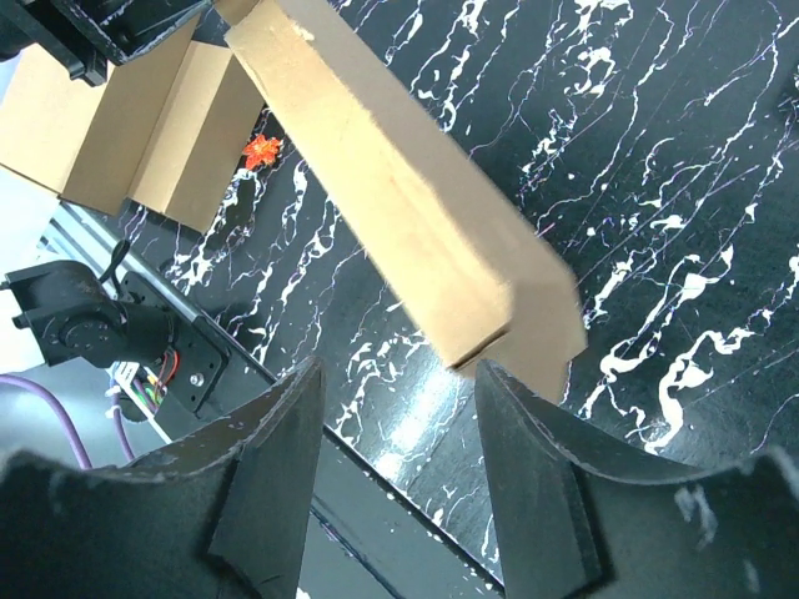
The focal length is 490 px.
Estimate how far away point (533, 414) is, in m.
0.096
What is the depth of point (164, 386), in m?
0.530
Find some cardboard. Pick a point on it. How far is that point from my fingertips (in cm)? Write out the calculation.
Where the fingertips would meet: at (398, 368), depth ≈ 14.9 cm
Cardboard: at (487, 290), depth ≈ 19.6 cm
Ahead = object depth - fingertip depth = 19.6 - 14.9 = 4.7 cm
Right of the fingertips ≈ 3.5 cm
Down from the fingertips ≈ -2.5 cm
Total distance = √(ahead² + right² + down²) = √(4.7² + 3.5² + (-2.5)²) = 6.4 cm
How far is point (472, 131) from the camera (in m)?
0.427
